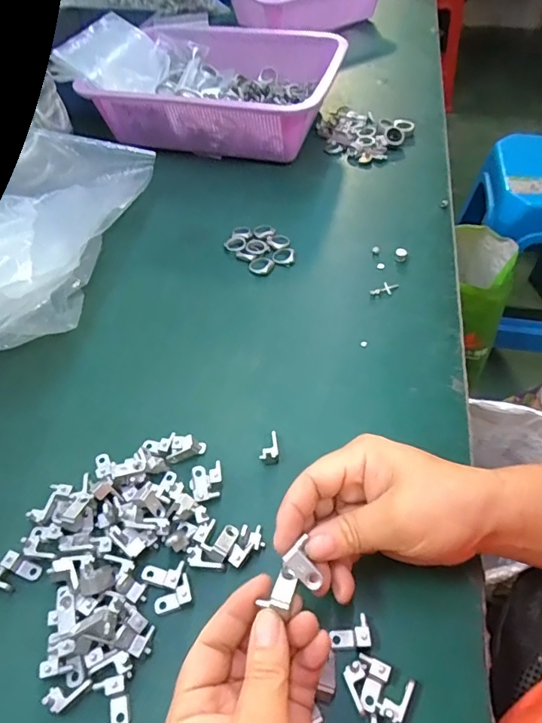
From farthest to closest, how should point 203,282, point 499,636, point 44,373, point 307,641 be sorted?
1. point 203,282
2. point 44,373
3. point 499,636
4. point 307,641

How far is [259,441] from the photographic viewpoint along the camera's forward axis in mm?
354

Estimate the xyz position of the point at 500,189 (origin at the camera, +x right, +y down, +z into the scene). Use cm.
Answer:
(48.6, -36.4, 102.0)

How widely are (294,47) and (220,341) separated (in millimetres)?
479

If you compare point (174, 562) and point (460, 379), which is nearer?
point (174, 562)

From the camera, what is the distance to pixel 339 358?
0.404 metres

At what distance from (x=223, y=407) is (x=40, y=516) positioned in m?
0.145

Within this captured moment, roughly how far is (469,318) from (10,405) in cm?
53.7

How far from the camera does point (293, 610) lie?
24.0 cm

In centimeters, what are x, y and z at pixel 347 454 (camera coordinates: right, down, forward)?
(4.3, 5.2, 27.0)

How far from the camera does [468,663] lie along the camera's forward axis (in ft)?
0.875

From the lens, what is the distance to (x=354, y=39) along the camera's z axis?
842mm

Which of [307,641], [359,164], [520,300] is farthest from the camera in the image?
[520,300]

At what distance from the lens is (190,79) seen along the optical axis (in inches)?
25.93

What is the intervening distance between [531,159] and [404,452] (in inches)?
39.07

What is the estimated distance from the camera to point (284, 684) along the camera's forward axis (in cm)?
21.2

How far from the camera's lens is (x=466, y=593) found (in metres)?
0.289

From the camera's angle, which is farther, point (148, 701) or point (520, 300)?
point (520, 300)

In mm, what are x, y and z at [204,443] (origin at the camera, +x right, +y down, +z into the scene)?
(-49, 61, 354)

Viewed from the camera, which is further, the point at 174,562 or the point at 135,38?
the point at 135,38

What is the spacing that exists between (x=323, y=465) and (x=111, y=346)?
23.5 cm

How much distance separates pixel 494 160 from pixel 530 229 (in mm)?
227

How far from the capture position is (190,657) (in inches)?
8.93
